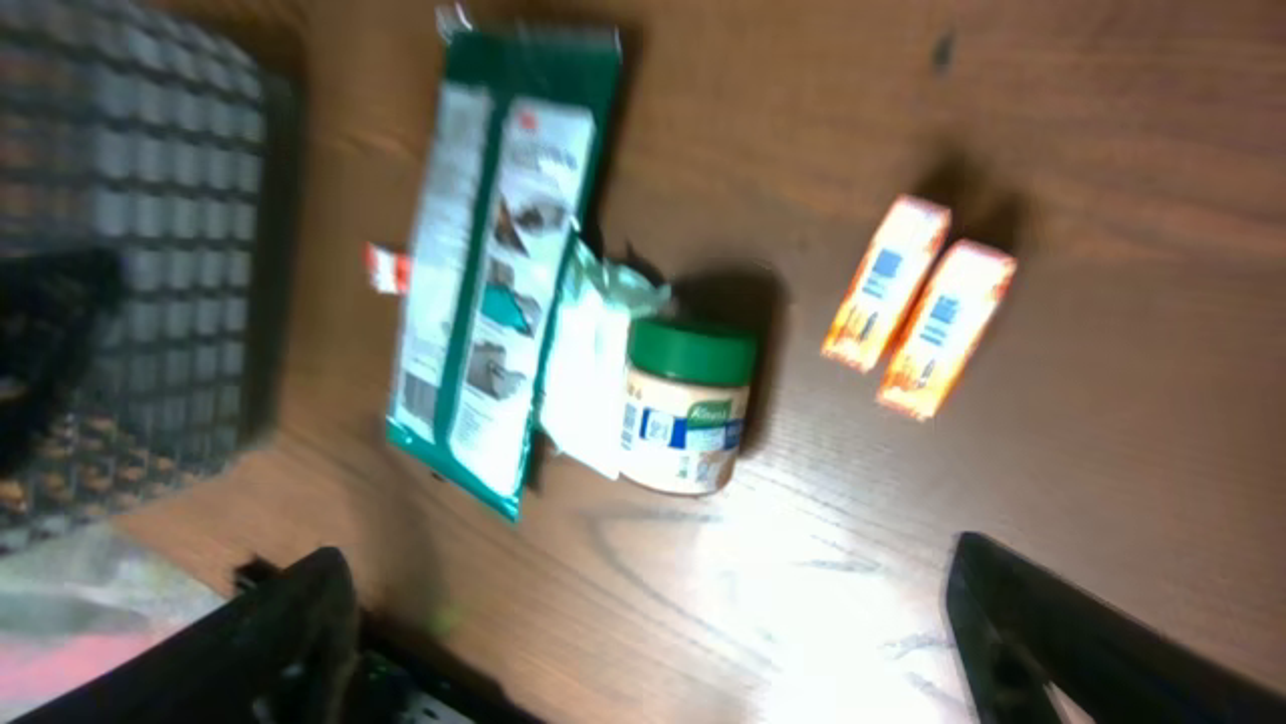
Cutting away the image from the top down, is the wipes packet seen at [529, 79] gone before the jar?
yes

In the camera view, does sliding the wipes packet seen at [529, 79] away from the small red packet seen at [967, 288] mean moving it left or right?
left

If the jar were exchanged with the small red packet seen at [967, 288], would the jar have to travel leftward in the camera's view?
no

